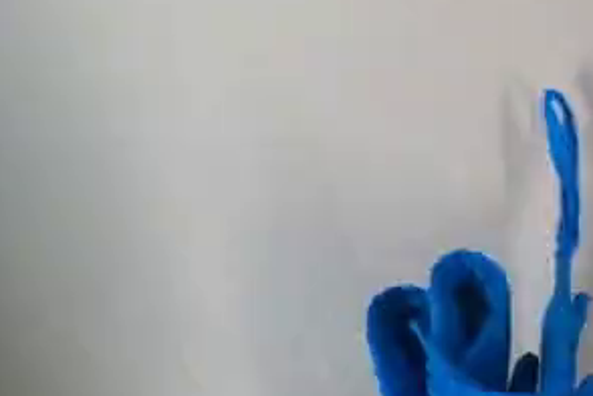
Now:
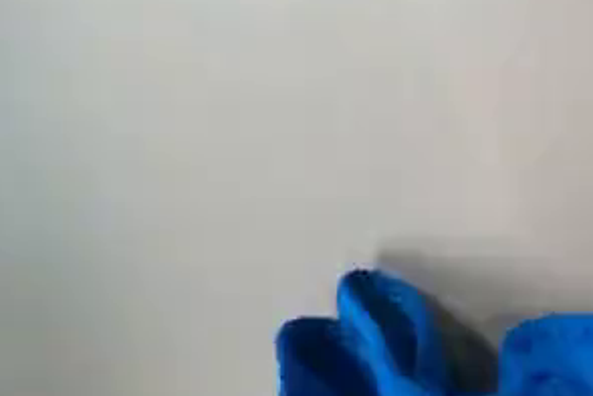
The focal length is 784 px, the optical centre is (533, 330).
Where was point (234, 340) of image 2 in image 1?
[219, 189]
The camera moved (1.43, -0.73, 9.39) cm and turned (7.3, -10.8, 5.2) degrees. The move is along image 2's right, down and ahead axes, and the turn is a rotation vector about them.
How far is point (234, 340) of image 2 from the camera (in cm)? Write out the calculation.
Same point in image 1: (219, 189)
Lens distortion: small
With the camera's turn undone = (219, 189) rotated by (-7.3, 10.8, -5.2) degrees = (377, 316)
Parallax in x = 377 - 234 = 143 px
Pixels from centre = 377 - 533 = -156 px
Depth = (focal length * move right - pixels from centre * move ahead) / parallax = (784 * 1.43 - (-156) * 9.39) / 143 = (1121.12 - (-1464.84)) / 143 = 2585.96 / 143 = 18.1 cm
